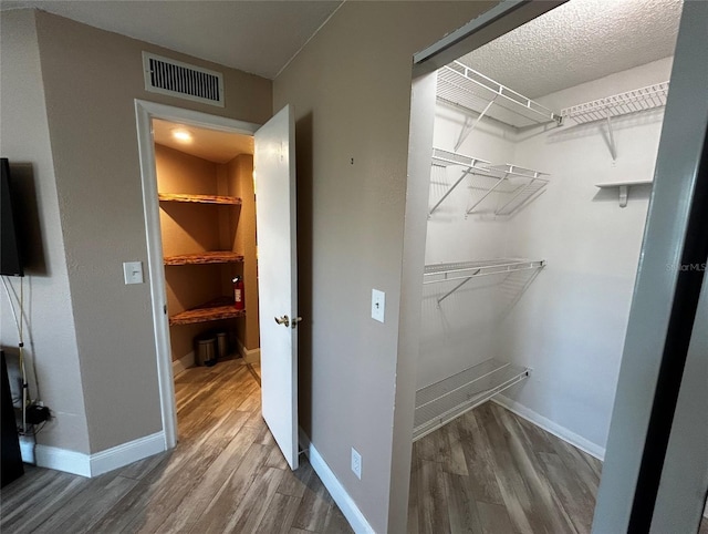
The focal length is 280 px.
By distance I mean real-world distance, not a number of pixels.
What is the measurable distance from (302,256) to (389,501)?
1264mm

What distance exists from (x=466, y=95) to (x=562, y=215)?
1.08 metres

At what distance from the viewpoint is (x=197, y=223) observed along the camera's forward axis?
3.08m

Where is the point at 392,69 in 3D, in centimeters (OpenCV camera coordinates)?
(13, -69, 100)

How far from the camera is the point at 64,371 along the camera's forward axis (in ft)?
5.16

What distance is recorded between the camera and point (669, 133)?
297mm

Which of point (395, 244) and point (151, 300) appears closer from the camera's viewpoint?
point (395, 244)

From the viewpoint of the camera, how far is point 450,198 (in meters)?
1.92

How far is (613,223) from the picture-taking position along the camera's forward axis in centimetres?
175

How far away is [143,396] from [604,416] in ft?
9.67

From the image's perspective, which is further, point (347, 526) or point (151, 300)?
point (151, 300)

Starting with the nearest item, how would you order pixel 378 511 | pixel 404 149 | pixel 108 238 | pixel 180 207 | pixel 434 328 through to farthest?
1. pixel 404 149
2. pixel 378 511
3. pixel 108 238
4. pixel 434 328
5. pixel 180 207

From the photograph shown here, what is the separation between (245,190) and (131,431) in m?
2.12

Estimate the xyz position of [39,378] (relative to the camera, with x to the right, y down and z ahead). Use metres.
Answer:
(-1.78, 0.63, 1.60)

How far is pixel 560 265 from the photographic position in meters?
2.01

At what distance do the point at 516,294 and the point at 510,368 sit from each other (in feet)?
1.99

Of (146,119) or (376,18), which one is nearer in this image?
(376,18)

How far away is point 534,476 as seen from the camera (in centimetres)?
172

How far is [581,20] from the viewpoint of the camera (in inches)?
47.1

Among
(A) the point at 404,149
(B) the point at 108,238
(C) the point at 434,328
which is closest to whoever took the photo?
(A) the point at 404,149

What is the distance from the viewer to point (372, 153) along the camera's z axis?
1116 millimetres

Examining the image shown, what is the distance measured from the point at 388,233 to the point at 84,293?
1.66m

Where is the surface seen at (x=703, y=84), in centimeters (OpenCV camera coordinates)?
(34, -17, 27)
